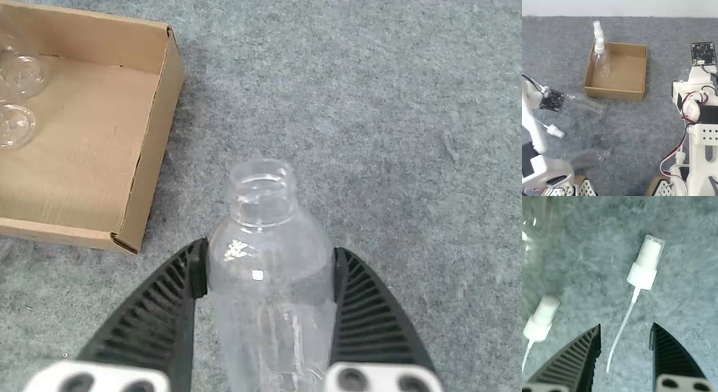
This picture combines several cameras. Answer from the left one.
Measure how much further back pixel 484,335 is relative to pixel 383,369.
0.181 meters.
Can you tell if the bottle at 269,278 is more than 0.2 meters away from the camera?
Nope.
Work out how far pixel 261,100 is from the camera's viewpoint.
0.312 meters.
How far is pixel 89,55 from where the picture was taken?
0.293 meters.
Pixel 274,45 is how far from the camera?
0.333 meters.
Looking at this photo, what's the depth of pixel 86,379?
0.071 meters.
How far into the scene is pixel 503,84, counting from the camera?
0.332 meters.
